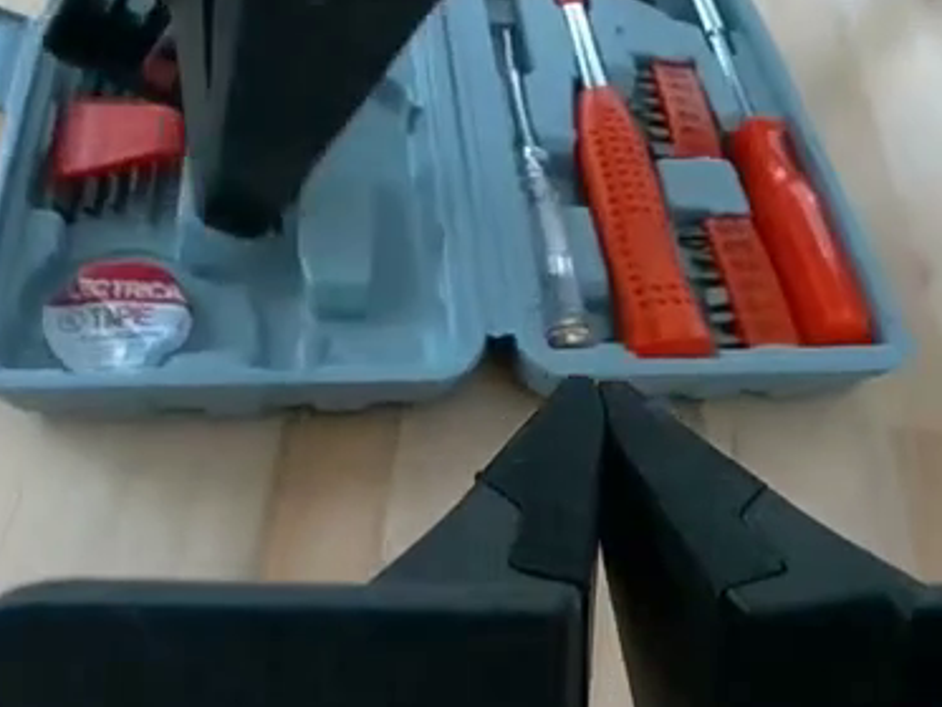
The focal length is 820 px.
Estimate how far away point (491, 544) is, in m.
0.06
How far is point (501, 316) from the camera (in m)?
0.22
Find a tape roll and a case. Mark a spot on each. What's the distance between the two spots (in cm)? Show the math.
Tape roll: at (114, 309), depth ≈ 20.1 cm
Case: at (433, 349), depth ≈ 21.6 cm
Gap across the image ≈ 7.8 cm
Depth gap = 21.6 − 20.1 = 1.5 cm
Total distance = √(gap across the image² + depth gap²) = √(7.8² + 1.5²) = 7.9 cm
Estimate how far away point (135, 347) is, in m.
0.20
